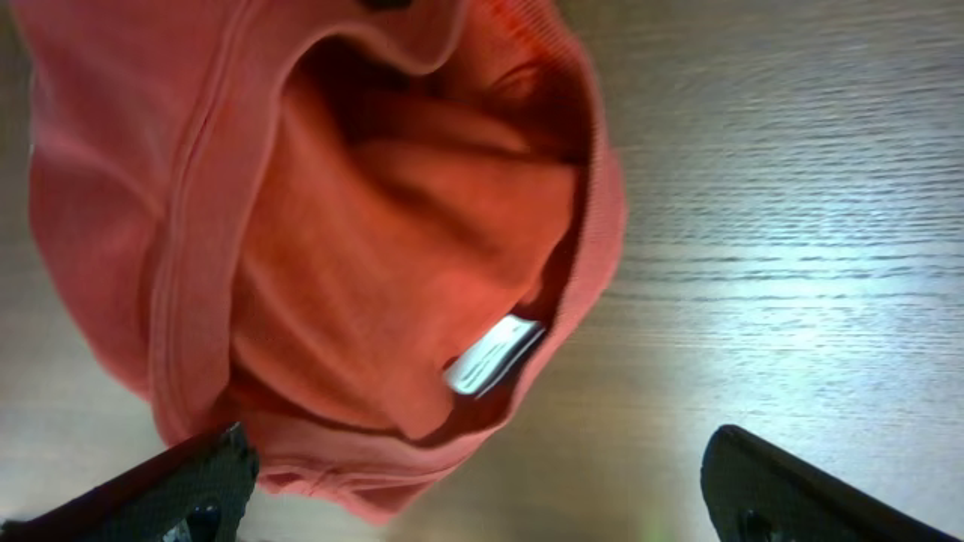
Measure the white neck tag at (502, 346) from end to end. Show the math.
Physical size ≈ 3.5 cm
Opposite edges: (455, 391), (530, 321)
Apparent size = sqrt((530 - 455)^2 + (391 - 321)^2) = 103 px
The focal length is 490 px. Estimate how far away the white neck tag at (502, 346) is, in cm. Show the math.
Distance from the camera = focal length * physical size / apparent size = 490 * 3.5 / 103 = 16.7 cm
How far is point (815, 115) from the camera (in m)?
0.16
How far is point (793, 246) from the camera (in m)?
0.18
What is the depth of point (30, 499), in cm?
47.8
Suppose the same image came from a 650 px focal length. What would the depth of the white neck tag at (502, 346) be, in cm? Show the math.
Distance from the camera = focal length * physical size / apparent size = 650 * 3.5 / 103 = 22.1 cm
